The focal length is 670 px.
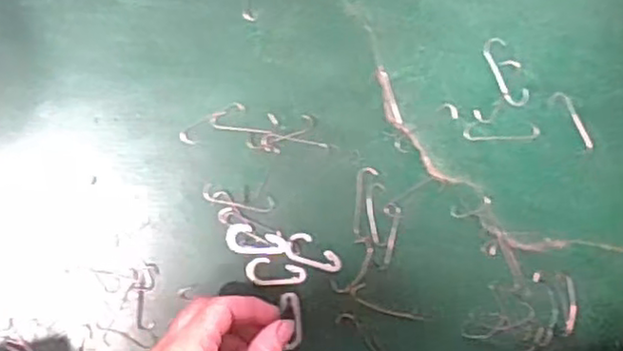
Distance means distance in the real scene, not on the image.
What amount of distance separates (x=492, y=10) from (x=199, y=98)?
188mm

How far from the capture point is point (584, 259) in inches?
16.66

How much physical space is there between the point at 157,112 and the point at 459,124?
19.1 cm

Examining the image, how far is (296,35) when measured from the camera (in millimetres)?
424

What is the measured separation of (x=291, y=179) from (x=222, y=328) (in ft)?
0.359

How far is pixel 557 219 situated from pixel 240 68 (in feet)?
0.718

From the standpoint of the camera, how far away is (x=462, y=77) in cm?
42.5

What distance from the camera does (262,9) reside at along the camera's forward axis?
424 millimetres

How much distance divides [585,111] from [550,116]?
0.068ft

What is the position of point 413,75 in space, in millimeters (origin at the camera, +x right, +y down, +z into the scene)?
(62, -61, 425)

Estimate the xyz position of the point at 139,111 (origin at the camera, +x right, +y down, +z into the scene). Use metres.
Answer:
(-0.112, -0.041, 0.426)

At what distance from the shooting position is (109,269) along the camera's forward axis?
421 mm

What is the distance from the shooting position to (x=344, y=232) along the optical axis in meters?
0.422

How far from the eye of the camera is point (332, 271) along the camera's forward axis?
0.422 metres

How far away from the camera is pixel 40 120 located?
1.405ft

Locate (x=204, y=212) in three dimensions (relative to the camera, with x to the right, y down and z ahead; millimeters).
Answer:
(-69, 24, 421)

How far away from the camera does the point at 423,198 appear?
0.422 m
